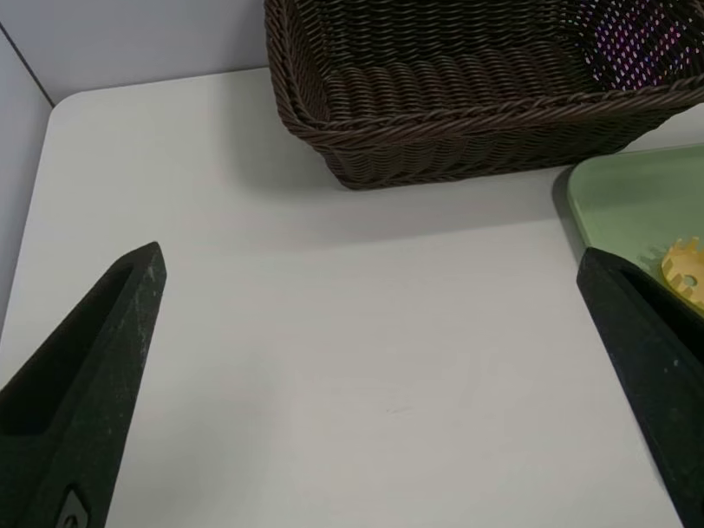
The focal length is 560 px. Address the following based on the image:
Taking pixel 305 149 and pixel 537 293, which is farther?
pixel 305 149

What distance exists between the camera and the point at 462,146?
1.287 feet

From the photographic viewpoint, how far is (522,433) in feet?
1.119

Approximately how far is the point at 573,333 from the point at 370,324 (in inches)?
5.29

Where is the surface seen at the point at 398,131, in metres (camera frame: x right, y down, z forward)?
(0.028, -0.080, 0.342)

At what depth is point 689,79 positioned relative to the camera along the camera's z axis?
13.90 inches

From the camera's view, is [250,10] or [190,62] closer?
[250,10]

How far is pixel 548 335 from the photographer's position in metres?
0.374

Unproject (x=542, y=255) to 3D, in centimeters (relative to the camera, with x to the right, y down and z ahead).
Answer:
(13.6, -0.6, 40.7)

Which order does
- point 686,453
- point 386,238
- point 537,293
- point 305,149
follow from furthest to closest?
point 305,149, point 386,238, point 537,293, point 686,453

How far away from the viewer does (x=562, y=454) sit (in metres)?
0.333

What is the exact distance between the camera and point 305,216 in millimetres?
437

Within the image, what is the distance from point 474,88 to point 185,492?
1.272 feet

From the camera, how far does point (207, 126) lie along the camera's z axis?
1.628ft

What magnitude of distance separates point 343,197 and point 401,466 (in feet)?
0.688

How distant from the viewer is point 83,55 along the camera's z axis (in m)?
0.494

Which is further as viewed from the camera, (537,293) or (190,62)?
(190,62)

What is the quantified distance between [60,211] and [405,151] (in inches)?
11.35

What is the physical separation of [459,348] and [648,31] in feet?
0.926

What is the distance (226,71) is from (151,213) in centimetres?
17.2

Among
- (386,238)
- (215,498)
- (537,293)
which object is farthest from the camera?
(386,238)

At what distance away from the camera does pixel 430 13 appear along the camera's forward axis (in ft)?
1.580

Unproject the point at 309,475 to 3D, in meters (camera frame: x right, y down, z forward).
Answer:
(-0.026, 0.128, 0.334)
